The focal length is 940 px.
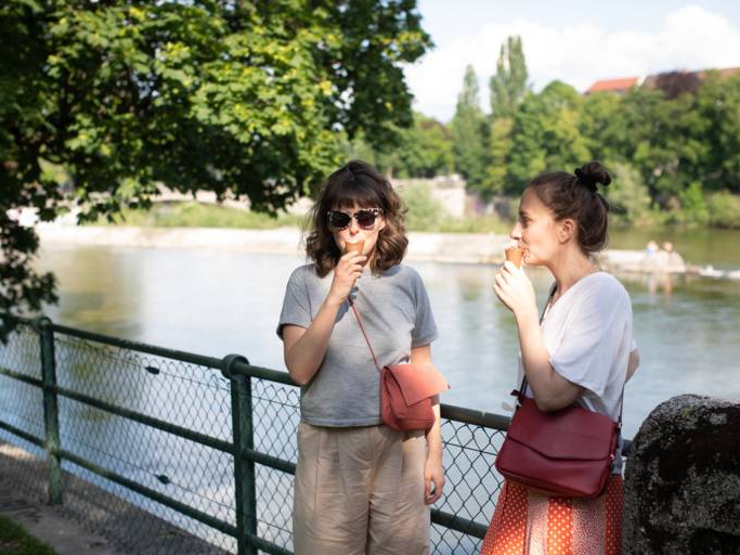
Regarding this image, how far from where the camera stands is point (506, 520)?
217 centimetres

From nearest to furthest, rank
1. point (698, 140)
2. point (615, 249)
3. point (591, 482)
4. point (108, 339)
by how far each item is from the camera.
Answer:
point (591, 482) < point (108, 339) < point (615, 249) < point (698, 140)

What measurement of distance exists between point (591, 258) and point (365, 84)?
903 cm

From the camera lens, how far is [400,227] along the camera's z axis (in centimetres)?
269

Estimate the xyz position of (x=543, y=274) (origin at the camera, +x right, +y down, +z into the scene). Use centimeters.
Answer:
(805, -13, 4364)

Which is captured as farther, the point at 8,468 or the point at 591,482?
the point at 8,468

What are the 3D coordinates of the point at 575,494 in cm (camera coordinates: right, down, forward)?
(44, 46, 199)

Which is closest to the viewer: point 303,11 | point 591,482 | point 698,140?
point 591,482

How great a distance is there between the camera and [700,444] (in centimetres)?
171

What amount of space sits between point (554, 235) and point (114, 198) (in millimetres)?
8089

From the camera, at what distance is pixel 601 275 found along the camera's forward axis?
6.76 feet

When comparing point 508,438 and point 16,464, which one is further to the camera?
point 16,464

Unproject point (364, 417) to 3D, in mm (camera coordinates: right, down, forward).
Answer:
(-15, 388, 2596)

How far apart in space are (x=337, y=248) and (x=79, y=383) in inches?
476

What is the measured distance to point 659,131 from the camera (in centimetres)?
7268

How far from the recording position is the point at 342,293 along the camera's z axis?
2.42 meters

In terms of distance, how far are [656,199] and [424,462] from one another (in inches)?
2862

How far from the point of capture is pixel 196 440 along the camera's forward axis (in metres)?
4.08

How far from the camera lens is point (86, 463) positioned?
5.19 meters

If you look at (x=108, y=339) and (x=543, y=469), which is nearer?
(x=543, y=469)

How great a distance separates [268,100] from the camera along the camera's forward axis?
29.7ft

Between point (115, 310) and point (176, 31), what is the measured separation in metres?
22.2

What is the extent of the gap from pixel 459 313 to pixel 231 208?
116 ft
